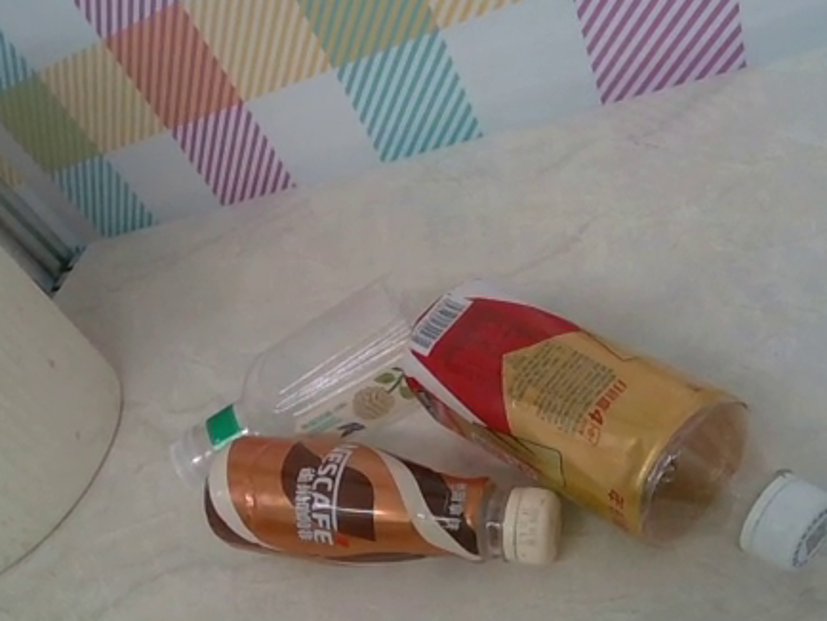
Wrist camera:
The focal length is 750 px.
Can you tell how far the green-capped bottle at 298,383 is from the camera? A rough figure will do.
0.39 metres.
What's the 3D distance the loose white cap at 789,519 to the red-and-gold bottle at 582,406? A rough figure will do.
0.08 metres.
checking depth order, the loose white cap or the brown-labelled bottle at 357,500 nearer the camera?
The loose white cap.
